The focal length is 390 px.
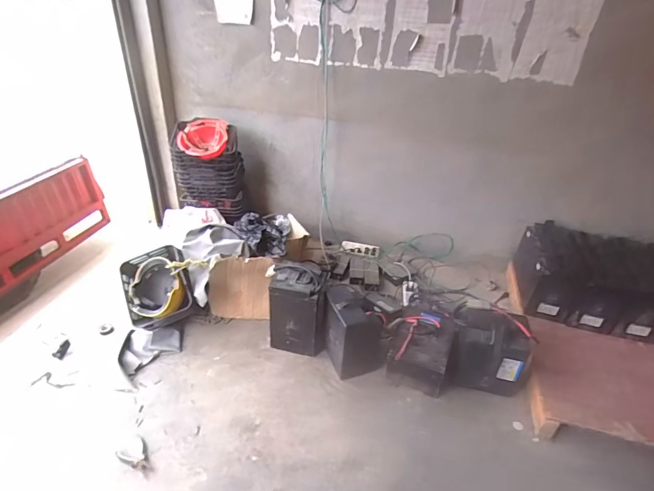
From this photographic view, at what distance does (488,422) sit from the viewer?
140.7 centimetres

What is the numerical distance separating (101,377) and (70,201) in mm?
1112

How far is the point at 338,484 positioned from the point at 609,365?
1166mm

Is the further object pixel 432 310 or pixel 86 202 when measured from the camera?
pixel 86 202

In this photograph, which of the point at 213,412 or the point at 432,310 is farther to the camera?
the point at 432,310

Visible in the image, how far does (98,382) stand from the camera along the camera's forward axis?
1441 mm

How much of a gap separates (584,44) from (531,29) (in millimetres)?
227

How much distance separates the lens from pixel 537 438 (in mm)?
1343

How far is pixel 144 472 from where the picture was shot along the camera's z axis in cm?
121.9

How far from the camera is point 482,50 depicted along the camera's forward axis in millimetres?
1722

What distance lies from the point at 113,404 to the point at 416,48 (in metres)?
1.89

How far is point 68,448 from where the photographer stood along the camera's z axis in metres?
1.26

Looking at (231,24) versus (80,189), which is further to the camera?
(80,189)

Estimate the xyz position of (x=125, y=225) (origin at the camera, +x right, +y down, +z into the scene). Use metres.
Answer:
(-1.217, -0.118, 2.375)

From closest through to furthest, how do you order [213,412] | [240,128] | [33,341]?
[213,412]
[33,341]
[240,128]

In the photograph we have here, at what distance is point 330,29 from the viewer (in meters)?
1.71

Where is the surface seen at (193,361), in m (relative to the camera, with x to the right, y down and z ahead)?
(-0.532, 0.463, 1.564)

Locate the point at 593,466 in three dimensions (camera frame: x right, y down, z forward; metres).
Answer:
(0.850, 0.703, 1.251)

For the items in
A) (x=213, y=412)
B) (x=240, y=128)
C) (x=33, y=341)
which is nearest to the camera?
(x=213, y=412)

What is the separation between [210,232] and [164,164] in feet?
2.40

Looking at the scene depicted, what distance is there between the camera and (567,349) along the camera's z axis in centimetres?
162.2

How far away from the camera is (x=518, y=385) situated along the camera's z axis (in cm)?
148.3

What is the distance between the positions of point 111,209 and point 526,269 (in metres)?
2.25
